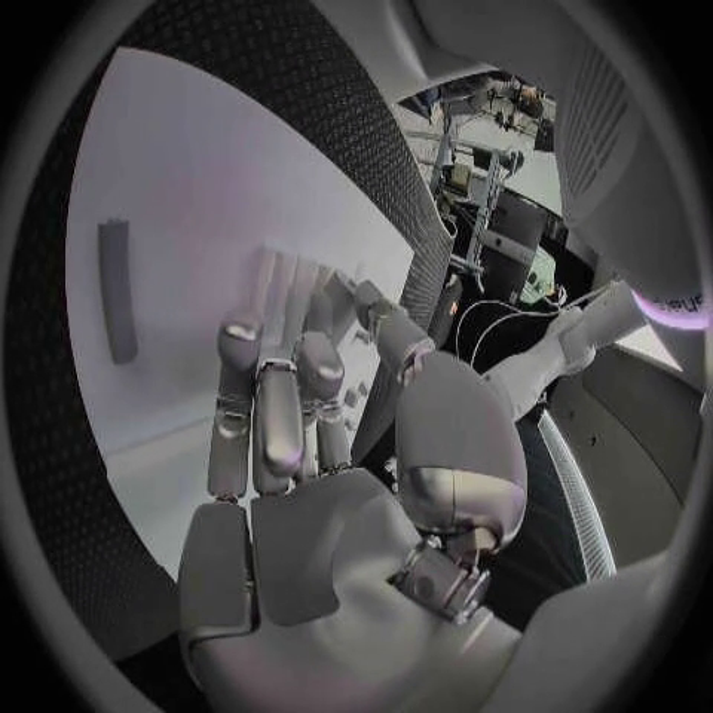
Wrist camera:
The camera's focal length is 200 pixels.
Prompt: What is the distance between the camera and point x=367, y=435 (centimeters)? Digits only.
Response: 55

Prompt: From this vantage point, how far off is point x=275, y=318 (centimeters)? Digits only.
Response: 14

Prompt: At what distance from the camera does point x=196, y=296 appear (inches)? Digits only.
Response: 4

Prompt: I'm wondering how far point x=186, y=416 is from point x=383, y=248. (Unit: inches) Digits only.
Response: 10

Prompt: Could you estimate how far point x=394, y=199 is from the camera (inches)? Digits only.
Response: 9

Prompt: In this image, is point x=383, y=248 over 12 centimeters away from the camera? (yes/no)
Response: Yes.

